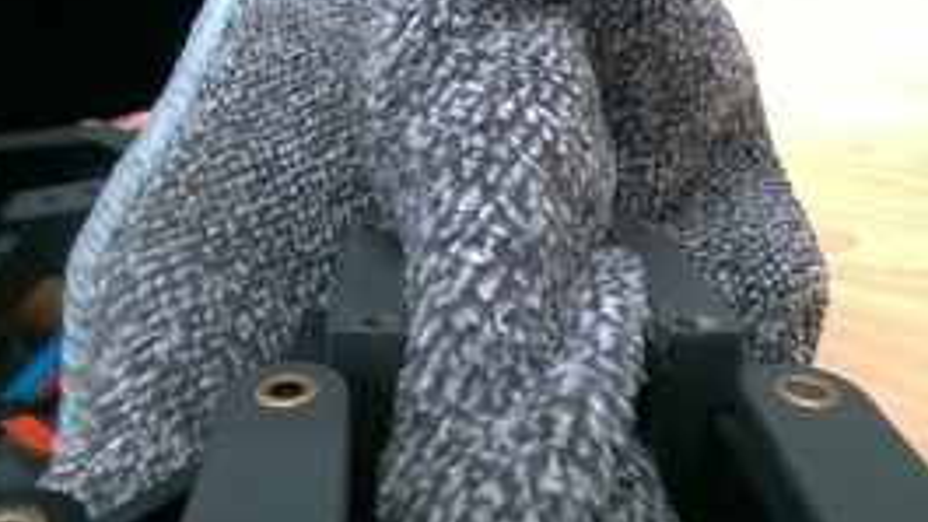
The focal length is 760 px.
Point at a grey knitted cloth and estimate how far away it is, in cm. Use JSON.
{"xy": [495, 92], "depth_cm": 8.1}
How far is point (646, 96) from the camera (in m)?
0.10
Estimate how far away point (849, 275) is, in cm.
29.2
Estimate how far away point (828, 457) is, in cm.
6.2
